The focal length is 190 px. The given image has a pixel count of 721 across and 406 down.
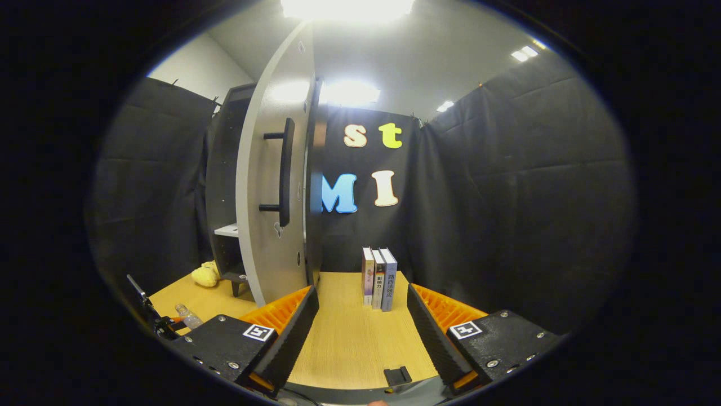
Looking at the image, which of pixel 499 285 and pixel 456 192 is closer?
pixel 499 285

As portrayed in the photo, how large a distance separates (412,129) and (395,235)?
101.0cm

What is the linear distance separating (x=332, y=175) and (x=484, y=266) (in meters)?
1.097

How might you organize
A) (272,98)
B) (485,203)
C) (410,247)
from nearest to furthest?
(272,98) → (485,203) → (410,247)

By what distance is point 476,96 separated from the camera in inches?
26.15

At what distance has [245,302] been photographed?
499 mm

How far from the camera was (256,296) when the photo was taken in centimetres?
16.6

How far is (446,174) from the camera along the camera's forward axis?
1.021 metres

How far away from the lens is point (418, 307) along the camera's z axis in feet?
0.354

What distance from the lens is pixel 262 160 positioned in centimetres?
19.0

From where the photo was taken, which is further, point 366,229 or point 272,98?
point 366,229

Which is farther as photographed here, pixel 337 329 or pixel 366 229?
pixel 366 229

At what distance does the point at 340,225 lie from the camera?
1171mm

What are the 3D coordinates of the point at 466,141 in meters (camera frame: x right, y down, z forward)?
(0.589, -0.420, 0.823)

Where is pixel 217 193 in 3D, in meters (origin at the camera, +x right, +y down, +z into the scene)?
(-0.480, -0.054, 0.460)

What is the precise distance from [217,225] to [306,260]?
33.6 centimetres

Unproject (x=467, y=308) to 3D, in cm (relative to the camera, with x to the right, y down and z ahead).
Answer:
(6.9, 7.4, 8.4)

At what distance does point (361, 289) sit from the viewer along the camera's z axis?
78.2cm

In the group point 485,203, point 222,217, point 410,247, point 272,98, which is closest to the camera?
point 272,98

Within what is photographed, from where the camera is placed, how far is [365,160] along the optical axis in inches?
49.27

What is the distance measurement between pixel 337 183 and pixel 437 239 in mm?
773

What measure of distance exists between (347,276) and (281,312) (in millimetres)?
921

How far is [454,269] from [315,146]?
94.3 cm
